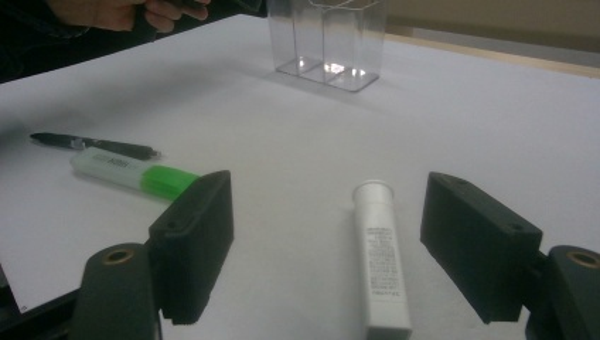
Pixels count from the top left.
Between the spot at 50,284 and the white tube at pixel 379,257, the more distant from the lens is the spot at 50,284.
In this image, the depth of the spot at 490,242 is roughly 0.072 metres.
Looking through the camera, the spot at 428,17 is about 1.578 metres away.
